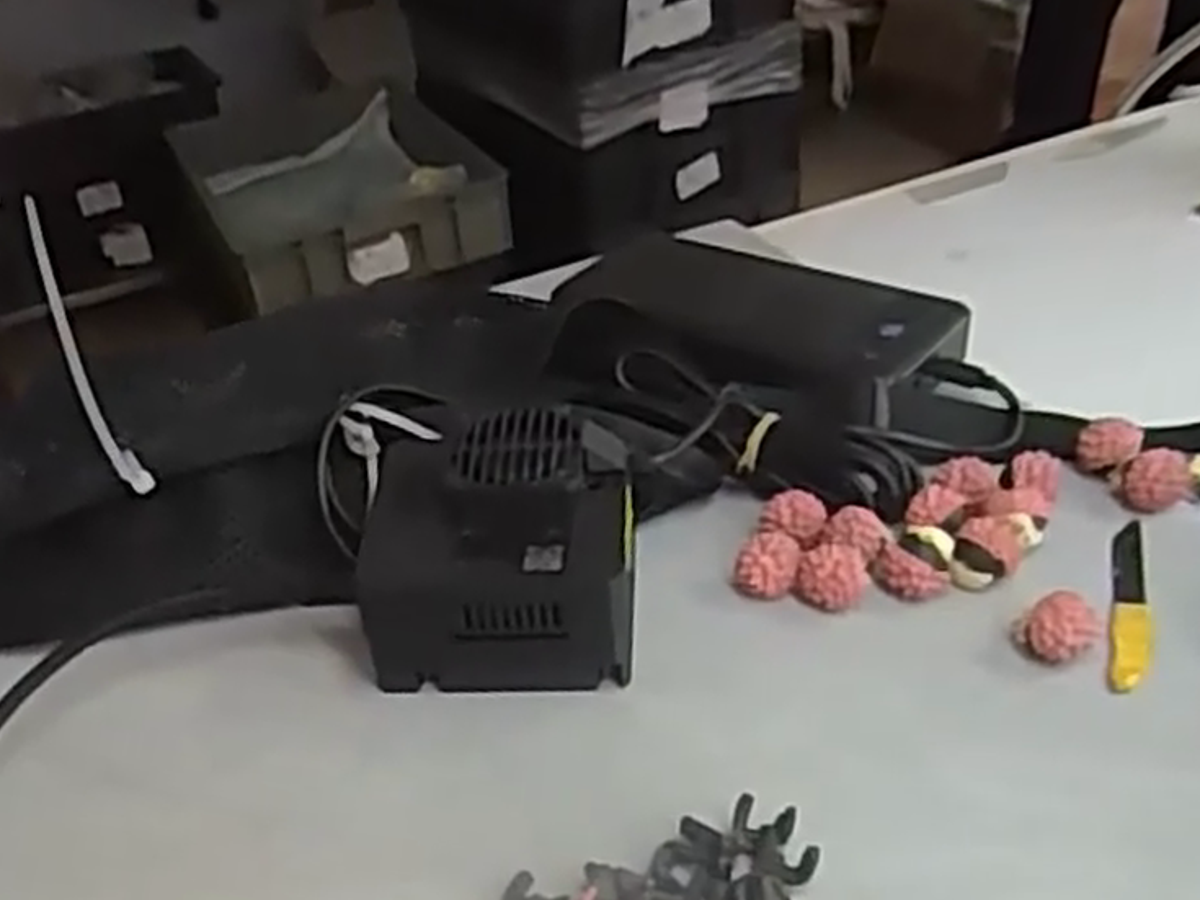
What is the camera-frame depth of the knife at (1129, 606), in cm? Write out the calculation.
Opposite edges: (1134, 518), (1128, 692)
True size across the view ≈ 5.2 cm
Size in the image = √((1134 - 1128)² + (692 - 518)²) = 174 px
Focal length ≈ 1280 px
Depth = focal length · true size / size in the image = 1280 · 5.2 / 174 = 38.3 cm
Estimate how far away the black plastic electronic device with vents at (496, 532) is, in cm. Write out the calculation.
Opposite edges: (510, 406), (508, 693)
True size across the view ≈ 8.7 cm
Size in the image = √((510 - 508)² + (693 - 406)²) = 287 px
Depth = focal length · true size / size in the image = 1280 · 8.7 / 287 = 38.8 cm
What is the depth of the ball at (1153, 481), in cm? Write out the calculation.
Opposite edges: (1113, 490), (1192, 490)
True size across the view ≈ 2.6 cm
Size in the image = 1192 - 1113 = 79 px
Depth = focal length · true size / size in the image = 1280 · 2.6 / 79 = 42.1 cm
